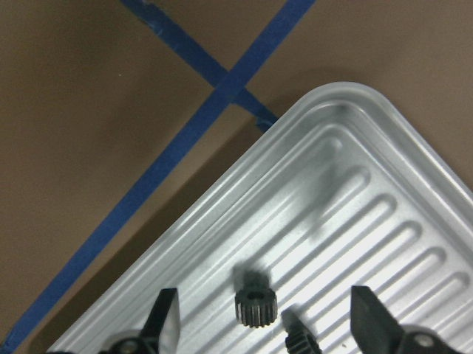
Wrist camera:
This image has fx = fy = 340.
what's the forward distance to the ribbed metal tray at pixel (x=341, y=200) from the fingertips along the gripper's pointing direction
Reply in plain English. Answer: Projected onto the approach axis, the distance from the fingertips to the ribbed metal tray comes to 20 millimetres.
Please say whether the ribbed metal tray lies to the right of the robot's hand. (yes/no) Answer: Yes.
Along the gripper frame's vertical axis, how far is the ribbed metal tray from where the gripper points? Reply in plain English. Answer: In the end effector frame, the vertical misalignment between the approach axis and the ribbed metal tray is 43 millimetres up.
